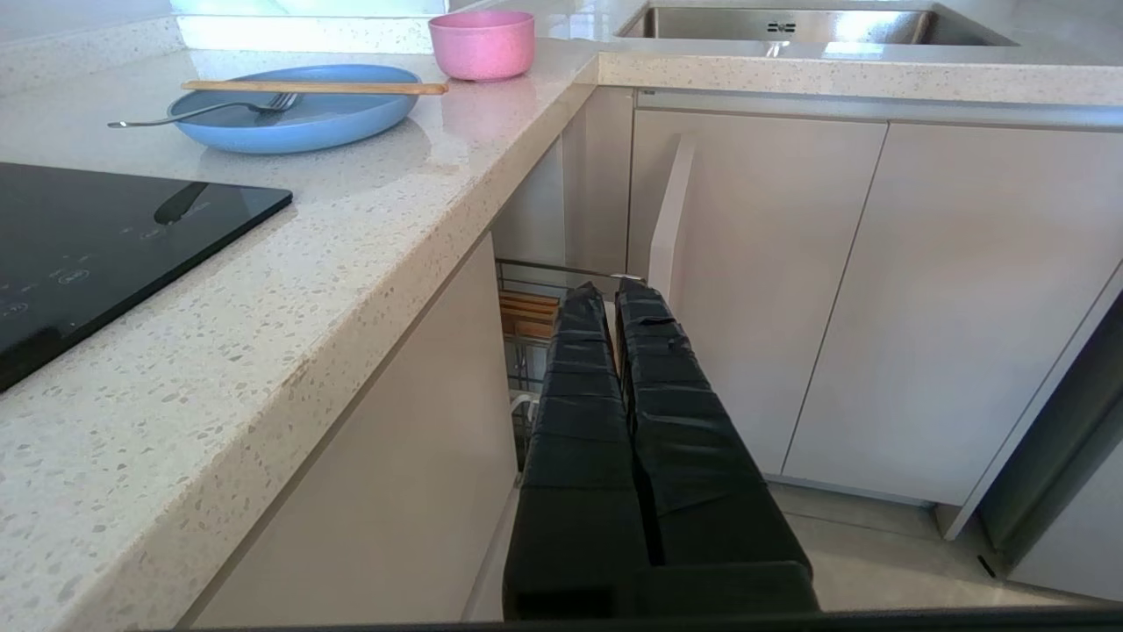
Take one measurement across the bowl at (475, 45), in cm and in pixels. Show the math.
True span ≈ 10.7 cm
Edge pixels: (433, 47), (534, 44)
Span in pixels = √((534 − 433)² + (47 − 44)²) = 101 px
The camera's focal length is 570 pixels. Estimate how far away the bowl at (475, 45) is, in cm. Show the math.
Depth = focal length × true span / span in pixels = 570 × 10.7 / 101 = 60.4 cm
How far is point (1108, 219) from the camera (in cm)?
68.2
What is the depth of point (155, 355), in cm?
23.9
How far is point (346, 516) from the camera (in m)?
0.338
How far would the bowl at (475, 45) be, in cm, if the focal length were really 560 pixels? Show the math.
Depth = focal length × true span / span in pixels = 560 × 10.7 / 101 = 59.3 cm
